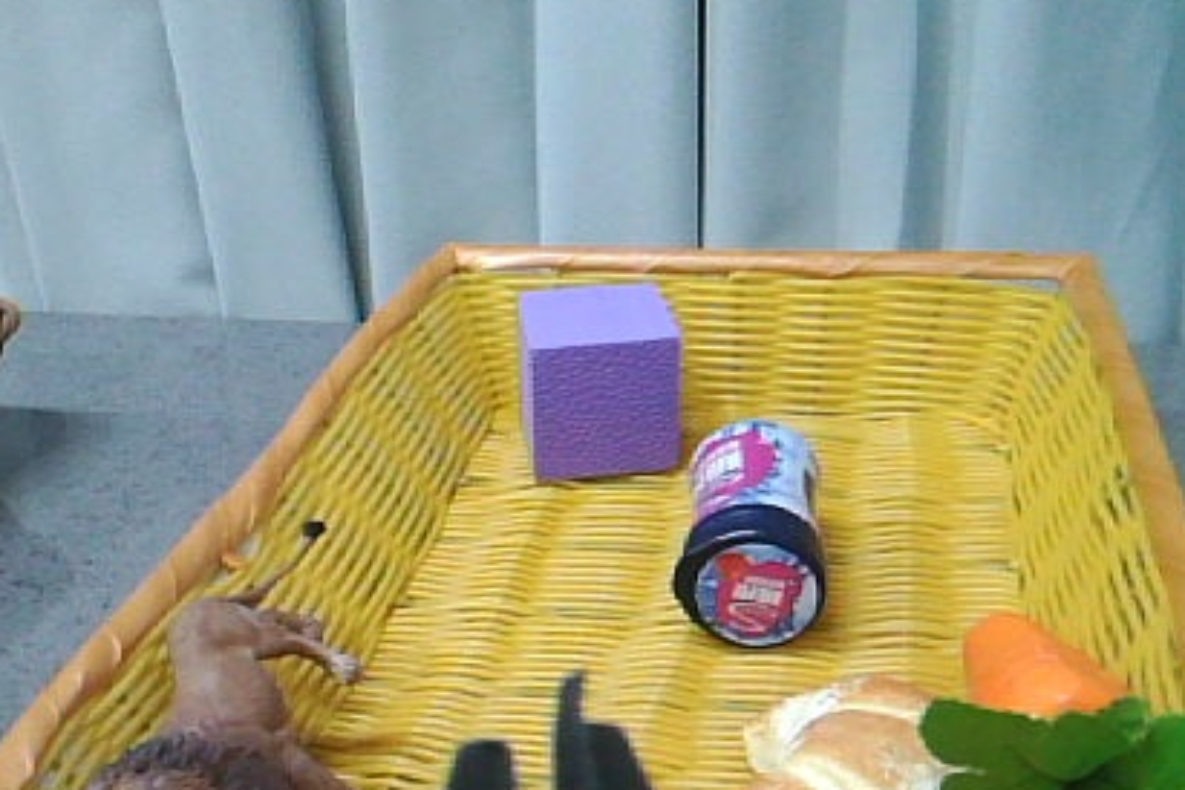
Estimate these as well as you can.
A grasp on the purple block requires a jaw opening of about 6.2 cm.
The distance from the camera to the purple block is 54.7 cm.
The camera sees the yellow basket @ (967, 393) at a depth of 60.8 cm.
